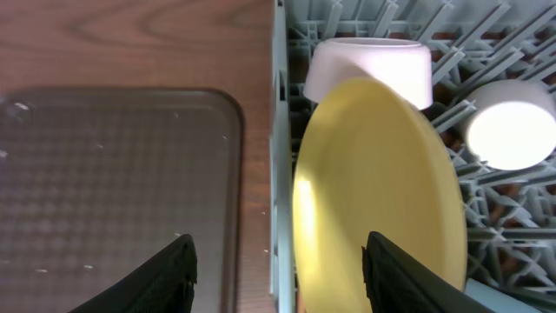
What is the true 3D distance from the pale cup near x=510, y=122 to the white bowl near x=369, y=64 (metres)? roughly 0.120 metres
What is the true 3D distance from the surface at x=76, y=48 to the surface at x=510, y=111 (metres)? roughly 0.469 metres
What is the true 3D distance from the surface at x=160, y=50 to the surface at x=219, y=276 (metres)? roughly 0.279 metres
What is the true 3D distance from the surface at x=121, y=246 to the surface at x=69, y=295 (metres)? roughly 0.064 metres
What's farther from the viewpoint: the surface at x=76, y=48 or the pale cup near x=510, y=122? The surface at x=76, y=48.
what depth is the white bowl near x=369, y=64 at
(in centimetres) 21.6 centimetres from the camera.
